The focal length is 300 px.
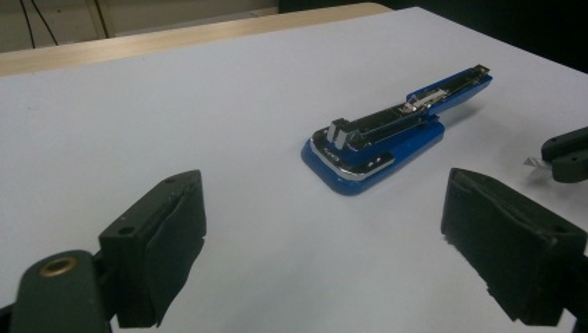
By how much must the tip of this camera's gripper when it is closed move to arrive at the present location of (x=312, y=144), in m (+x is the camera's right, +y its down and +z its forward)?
(0.004, -0.023, 0.109)

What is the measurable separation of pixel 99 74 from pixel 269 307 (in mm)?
265

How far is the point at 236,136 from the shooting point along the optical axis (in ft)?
0.794

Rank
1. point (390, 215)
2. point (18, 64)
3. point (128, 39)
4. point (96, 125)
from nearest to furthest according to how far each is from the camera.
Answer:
point (390, 215), point (96, 125), point (18, 64), point (128, 39)

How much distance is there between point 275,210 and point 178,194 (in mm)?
119

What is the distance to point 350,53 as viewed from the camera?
1.258 feet

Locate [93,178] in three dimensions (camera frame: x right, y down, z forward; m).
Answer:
(-0.131, 0.008, 0.195)

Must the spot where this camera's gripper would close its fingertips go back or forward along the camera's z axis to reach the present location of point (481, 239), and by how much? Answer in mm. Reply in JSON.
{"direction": "back", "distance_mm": 34}

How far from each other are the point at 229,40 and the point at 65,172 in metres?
0.239

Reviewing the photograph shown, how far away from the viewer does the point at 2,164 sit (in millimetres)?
194

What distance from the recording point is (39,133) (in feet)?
0.712

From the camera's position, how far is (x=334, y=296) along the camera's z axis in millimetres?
160

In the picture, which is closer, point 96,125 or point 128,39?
point 96,125

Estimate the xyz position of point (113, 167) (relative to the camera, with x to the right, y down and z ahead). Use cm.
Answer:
(-12.3, 0.0, 20.4)

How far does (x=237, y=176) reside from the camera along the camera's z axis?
0.695 ft

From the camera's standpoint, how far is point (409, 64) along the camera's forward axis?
1.257 feet

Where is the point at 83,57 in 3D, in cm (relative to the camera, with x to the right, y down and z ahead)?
(-23.5, -12.2, 33.4)

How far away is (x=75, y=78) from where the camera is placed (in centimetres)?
27.0

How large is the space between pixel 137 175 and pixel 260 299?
117 mm

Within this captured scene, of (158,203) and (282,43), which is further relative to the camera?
(282,43)

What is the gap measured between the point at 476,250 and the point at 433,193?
0.152 meters

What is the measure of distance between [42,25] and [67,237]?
1.271 m

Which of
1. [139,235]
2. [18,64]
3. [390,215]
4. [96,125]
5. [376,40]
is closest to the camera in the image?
[139,235]

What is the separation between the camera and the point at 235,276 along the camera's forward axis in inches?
6.34

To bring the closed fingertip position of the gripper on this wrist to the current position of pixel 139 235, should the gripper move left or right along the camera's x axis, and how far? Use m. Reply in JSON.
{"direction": "left", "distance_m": 0.042}

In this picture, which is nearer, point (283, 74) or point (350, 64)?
point (283, 74)

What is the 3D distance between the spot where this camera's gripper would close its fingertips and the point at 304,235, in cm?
7.9
